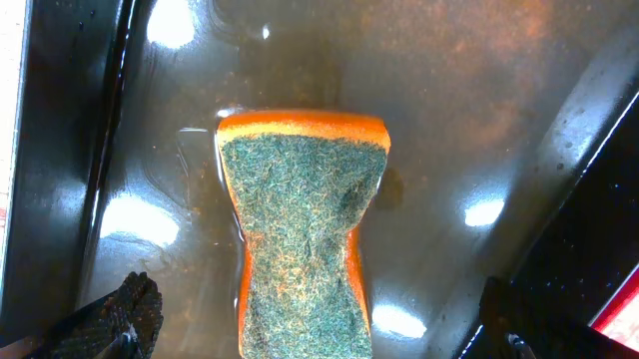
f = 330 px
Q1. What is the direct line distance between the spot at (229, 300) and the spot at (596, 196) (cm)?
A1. 15.3

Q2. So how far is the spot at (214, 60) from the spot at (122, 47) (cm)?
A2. 2.8

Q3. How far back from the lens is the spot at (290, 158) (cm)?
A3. 9.6

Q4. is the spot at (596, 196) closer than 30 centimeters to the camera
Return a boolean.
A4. true

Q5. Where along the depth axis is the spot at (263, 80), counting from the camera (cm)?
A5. 11.0

